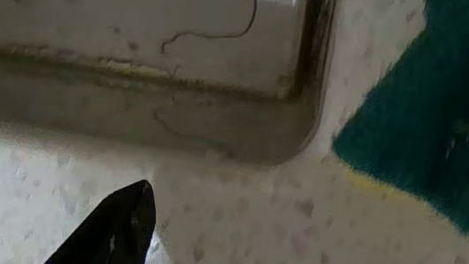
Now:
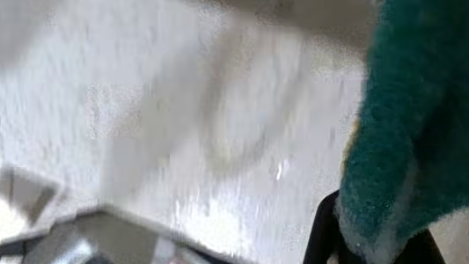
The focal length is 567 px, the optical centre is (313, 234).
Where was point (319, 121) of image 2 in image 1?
out of view
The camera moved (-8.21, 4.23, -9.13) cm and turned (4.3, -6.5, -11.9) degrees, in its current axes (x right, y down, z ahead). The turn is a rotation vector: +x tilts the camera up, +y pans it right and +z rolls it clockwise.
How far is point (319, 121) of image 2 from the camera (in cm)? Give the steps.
In image 1: out of view, so can't triangulate
Depth ≈ 24.4 cm
